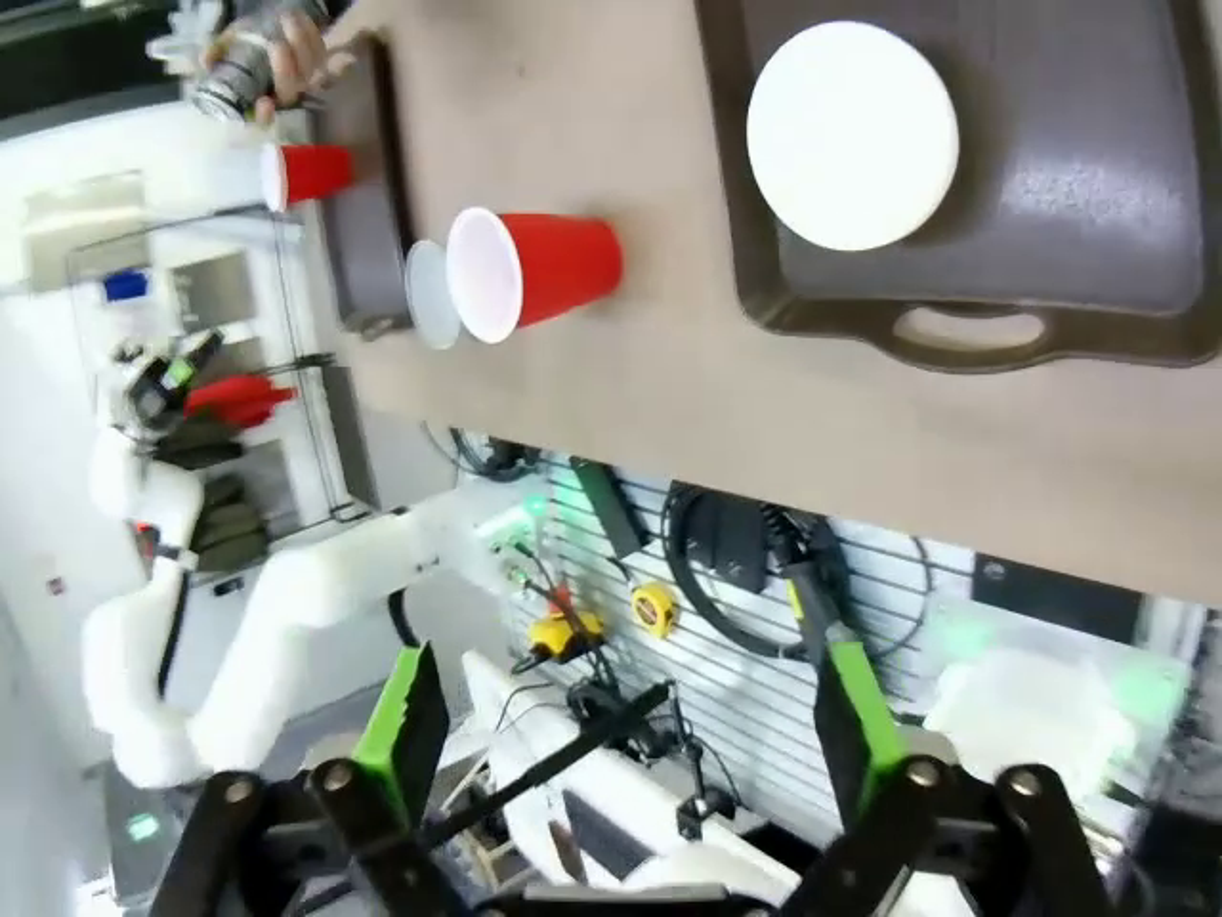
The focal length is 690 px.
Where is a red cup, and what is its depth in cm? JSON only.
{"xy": [520, 268], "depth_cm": 43.7}
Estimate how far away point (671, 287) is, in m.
0.488
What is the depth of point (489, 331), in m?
0.494
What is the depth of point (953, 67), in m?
0.280
